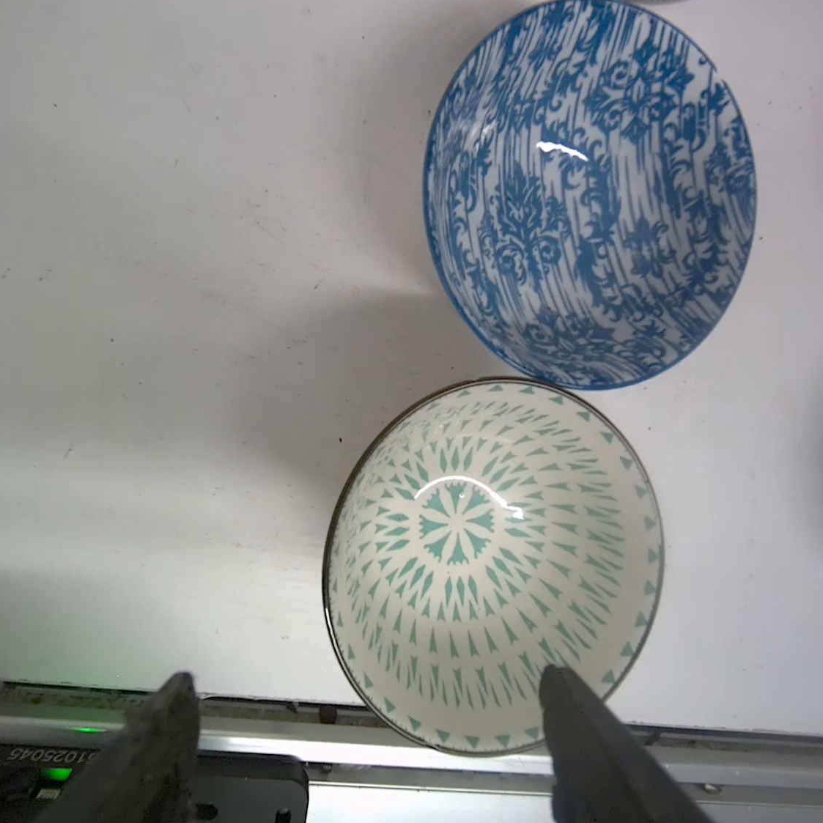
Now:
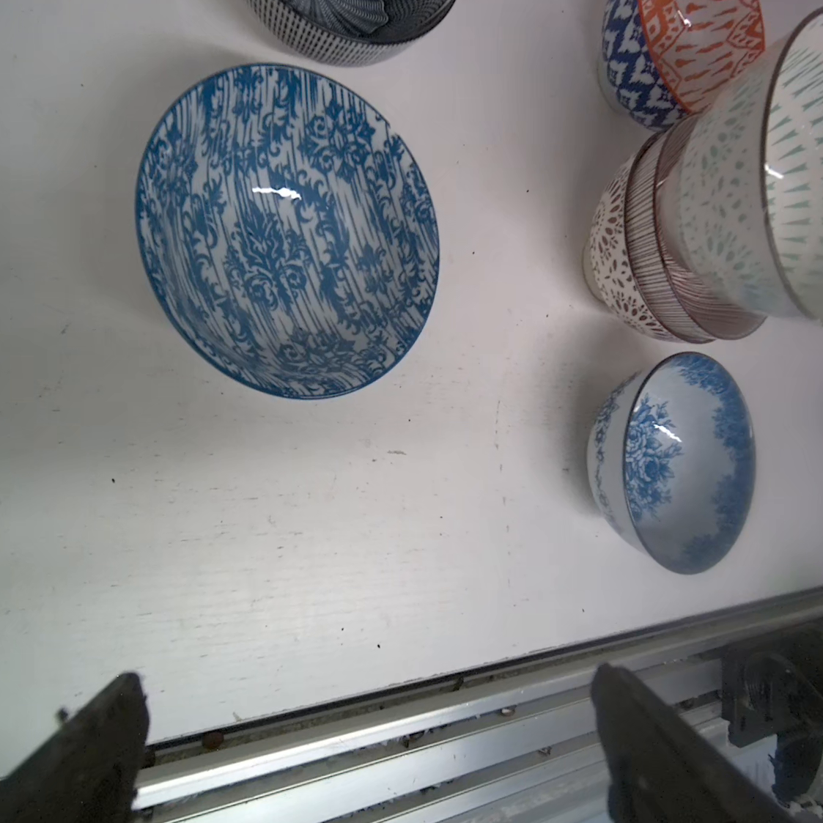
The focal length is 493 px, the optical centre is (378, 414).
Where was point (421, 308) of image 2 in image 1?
[718, 298]
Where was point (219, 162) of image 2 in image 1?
[495, 116]
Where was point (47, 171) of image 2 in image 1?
[322, 125]
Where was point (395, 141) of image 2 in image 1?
[718, 90]
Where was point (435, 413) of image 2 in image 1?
[681, 425]
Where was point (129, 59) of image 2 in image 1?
[410, 9]
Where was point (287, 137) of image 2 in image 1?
[575, 88]
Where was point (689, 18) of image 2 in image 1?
out of view
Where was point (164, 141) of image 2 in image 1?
[461, 88]
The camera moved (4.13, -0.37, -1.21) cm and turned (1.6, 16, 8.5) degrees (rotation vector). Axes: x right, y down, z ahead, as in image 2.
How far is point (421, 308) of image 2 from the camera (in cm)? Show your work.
Same point in image 1: (718, 298)
Lens distortion: small
Corrected for the turn = (718, 298) rotated by (-1.6, -16, -8.5) degrees = (527, 293)
Shift in x = 527 - 421 = 106 px
Pixels from centre = 527 - 378 = 149 px
Depth = (focal length · move right - pixels from centre · move ahead) / shift = (493 · 4.13 - 149 · (-1.21)) / 106 = (2036.09 - (-180.29)) / 106 = 2216.38 / 106 = 20.9 cm
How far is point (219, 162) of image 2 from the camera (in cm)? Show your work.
Same point in image 1: (495, 116)
Lens distortion: small, but non-square pixels can throw off triangulation
Depth ≈ 20.4 cm
